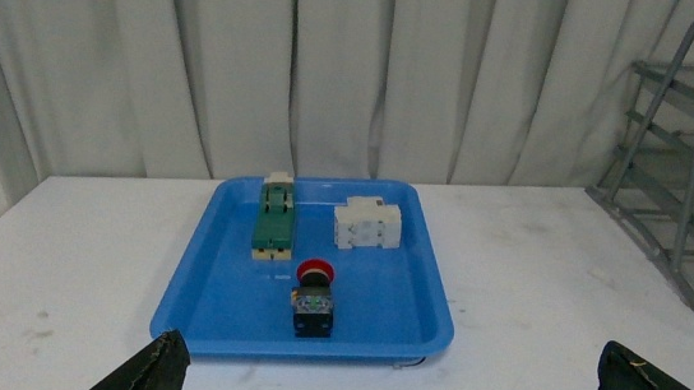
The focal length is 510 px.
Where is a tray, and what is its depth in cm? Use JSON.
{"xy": [217, 287], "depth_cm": 53.1}
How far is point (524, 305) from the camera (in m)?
0.520
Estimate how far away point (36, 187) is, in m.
0.729
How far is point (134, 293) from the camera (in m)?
0.522
